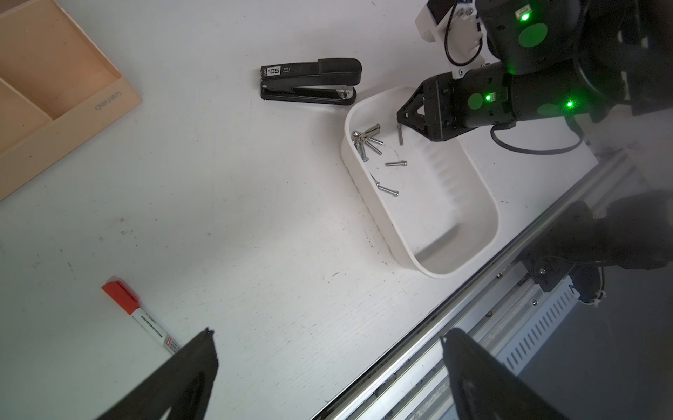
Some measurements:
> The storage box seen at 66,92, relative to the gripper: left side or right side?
Left!
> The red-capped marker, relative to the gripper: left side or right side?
Left!
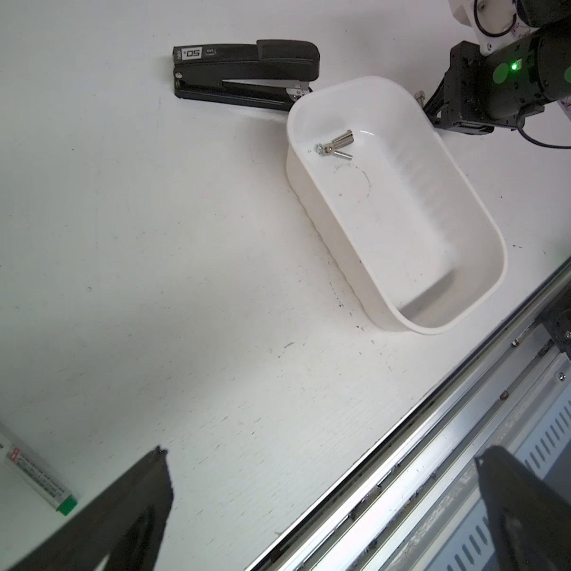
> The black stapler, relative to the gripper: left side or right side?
Left!
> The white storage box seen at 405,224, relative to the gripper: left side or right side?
Right!
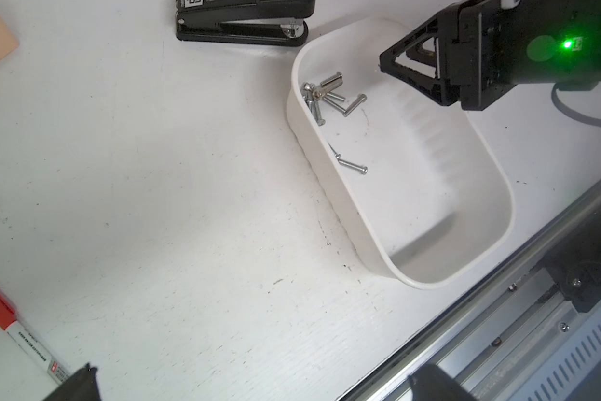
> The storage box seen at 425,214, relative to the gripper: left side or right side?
Right!
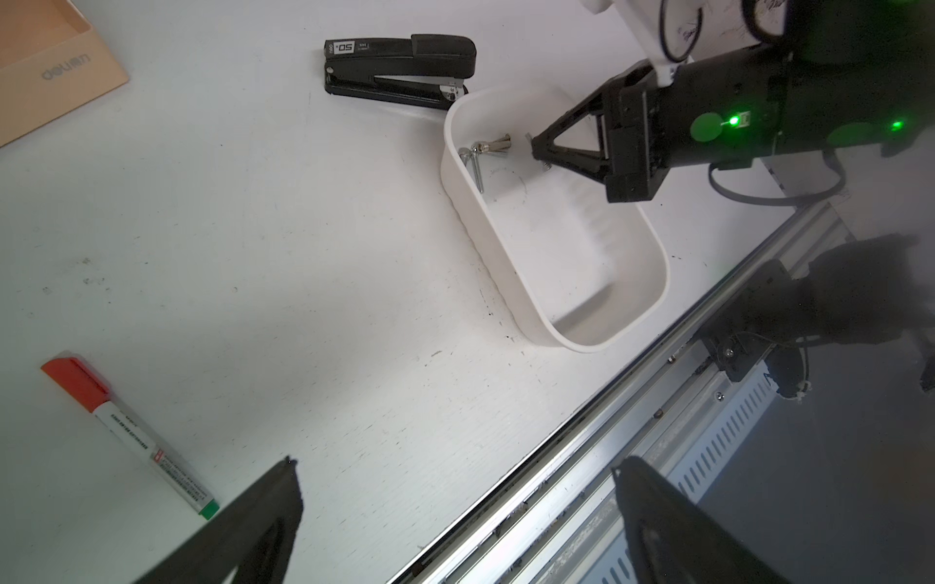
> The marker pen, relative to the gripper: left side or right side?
Left!
